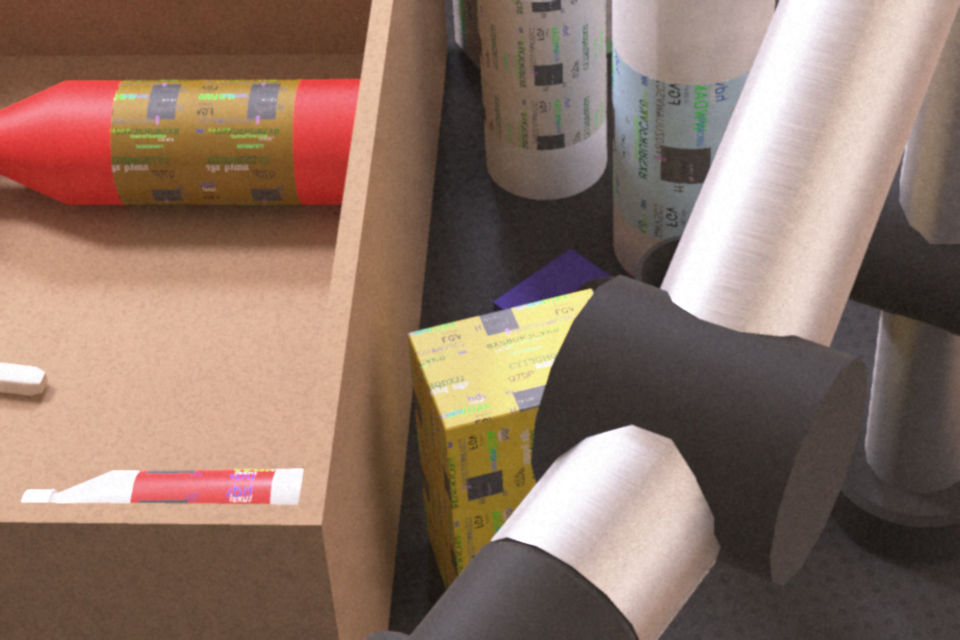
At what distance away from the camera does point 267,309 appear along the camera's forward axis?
49.32 inches

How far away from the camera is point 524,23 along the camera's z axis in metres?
1.22

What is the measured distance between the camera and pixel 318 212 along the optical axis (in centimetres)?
131.2

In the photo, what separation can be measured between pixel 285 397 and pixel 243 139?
0.549 feet

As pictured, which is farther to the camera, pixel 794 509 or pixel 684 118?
pixel 684 118

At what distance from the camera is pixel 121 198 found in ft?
4.25

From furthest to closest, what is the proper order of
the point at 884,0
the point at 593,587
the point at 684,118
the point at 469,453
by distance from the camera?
the point at 684,118 → the point at 469,453 → the point at 884,0 → the point at 593,587

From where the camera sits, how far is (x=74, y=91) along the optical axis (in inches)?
50.66

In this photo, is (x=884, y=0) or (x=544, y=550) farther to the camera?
(x=884, y=0)

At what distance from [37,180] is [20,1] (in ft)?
0.57

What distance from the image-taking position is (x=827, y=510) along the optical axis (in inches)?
25.40

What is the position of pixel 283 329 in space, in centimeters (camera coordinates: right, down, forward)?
(-11.5, 0.6, 124.0)

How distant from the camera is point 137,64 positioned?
1.43 meters

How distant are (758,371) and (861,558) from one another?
1.730 feet

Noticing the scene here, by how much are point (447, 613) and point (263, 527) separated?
282 mm

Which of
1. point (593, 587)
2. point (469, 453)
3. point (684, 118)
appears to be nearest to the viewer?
point (593, 587)

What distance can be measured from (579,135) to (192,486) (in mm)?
376

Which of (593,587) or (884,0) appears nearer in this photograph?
(593,587)

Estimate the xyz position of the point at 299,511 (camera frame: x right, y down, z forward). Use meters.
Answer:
(-0.073, 0.077, 0.855)

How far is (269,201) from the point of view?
1.29 metres

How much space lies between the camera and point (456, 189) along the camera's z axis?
52.20 inches

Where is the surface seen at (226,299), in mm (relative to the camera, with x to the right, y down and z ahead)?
(-150, -12, 1260)

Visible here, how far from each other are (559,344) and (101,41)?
55.0 cm
